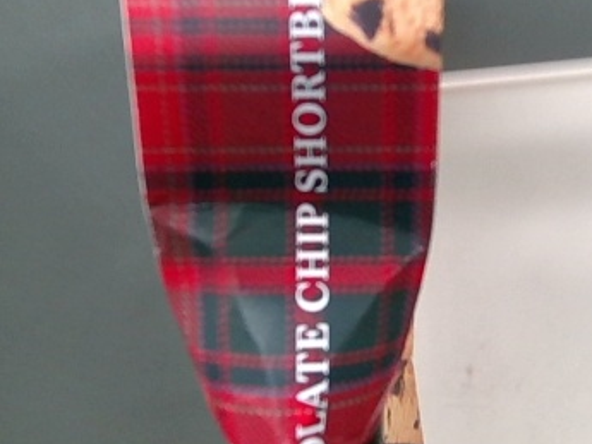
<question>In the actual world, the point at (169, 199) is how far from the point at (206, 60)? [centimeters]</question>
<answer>1.9 centimeters</answer>
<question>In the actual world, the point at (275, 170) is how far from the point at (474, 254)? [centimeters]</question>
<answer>20.9 centimeters</answer>
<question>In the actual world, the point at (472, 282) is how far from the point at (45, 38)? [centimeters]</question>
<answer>20.9 centimeters</answer>
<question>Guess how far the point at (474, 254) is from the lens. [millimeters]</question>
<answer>283 millimeters</answer>
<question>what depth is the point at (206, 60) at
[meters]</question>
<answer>0.088 meters</answer>
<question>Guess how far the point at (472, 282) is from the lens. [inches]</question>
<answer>11.3 inches</answer>
